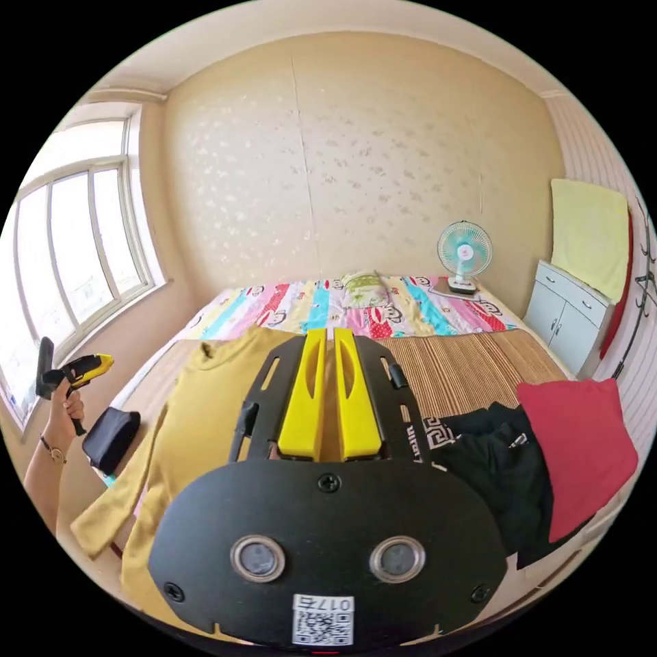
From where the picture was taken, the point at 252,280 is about 200cm away.
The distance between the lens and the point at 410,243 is 158cm.
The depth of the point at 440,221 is 141cm.
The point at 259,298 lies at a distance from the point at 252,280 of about 43cm.
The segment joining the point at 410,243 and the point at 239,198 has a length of 172cm.
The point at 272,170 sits 133cm from the camera.
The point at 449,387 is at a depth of 70cm.
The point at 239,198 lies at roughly 149cm from the camera.
